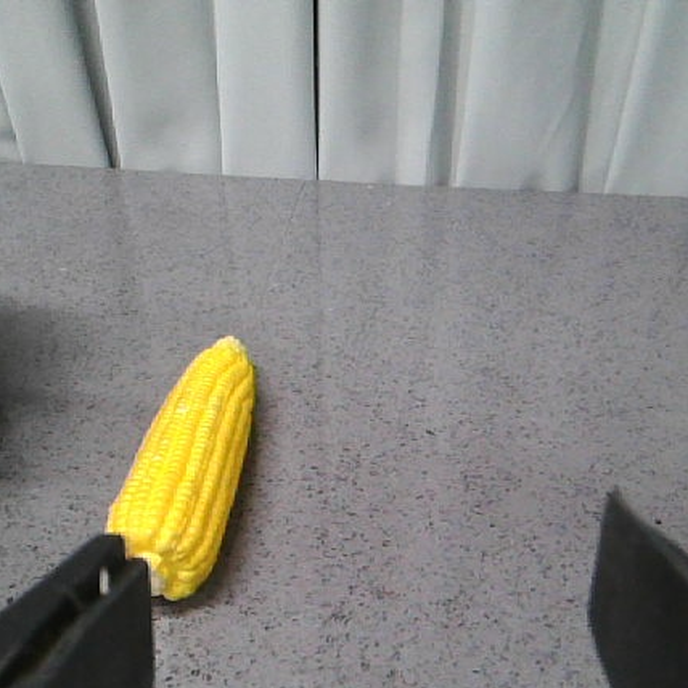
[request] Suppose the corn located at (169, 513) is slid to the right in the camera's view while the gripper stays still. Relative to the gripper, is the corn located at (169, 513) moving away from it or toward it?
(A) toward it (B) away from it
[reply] (A)
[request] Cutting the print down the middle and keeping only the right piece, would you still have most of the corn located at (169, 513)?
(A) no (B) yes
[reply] (A)
